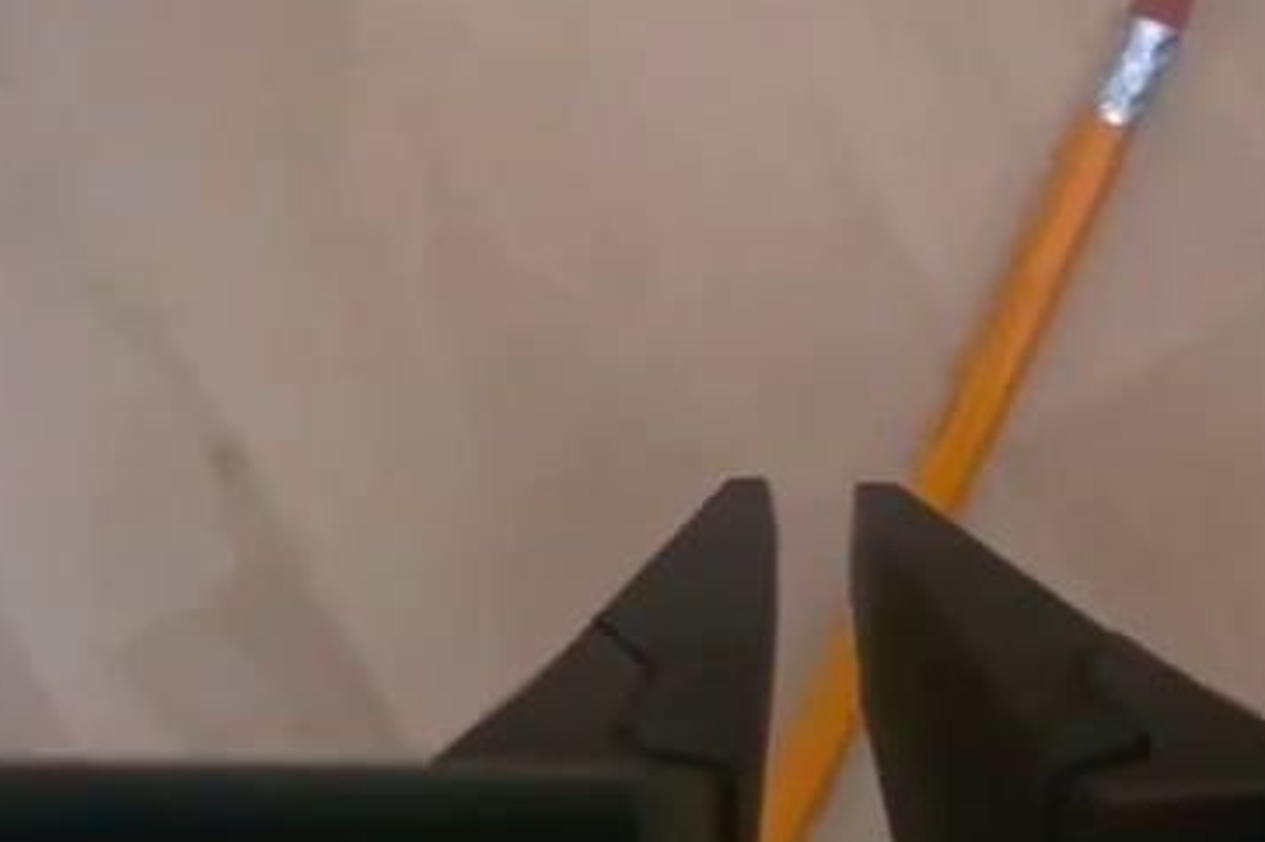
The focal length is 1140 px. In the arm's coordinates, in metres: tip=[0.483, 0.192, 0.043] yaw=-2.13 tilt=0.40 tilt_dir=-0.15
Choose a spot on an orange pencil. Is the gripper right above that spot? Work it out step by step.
Orange pencil: at (1018, 309)
Spot straight below the gripper: (833, 473)
Gap right in the image ≈ 0.025 m
Gap up in the image ≈ 0.023 m
Image right, in the arm's axes = (cos(yaw), sin(yaw)) = (cos(-2.13), sin(-2.13)) = (-0.531, -0.848)
Image up, in the arm's axes = (-sin(yaw), cos(yaw)) = (0.848, -0.531)
Move = gap right · image right + gap up · image up = 0.025 · (-0.531, -0.848) + 0.023 · (0.848, -0.531) = (0.006, -0.033) m
Target = tip + move = (0.483, 0.192) + (0.006, -0.033) = (0.489, 0.159) m
Distance to move = √(0.006² + (-0.033)²) = 0.034 m
Lined up (within 0.02 m)? 0.034 ≥ 0.02, so no
